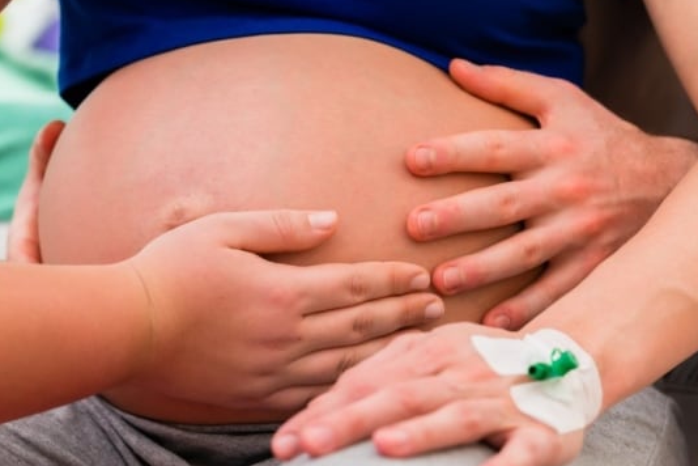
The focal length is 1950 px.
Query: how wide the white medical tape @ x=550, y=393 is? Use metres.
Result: 0.051
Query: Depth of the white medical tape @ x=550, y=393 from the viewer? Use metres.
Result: 1.124
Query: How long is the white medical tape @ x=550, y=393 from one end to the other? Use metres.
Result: 0.085
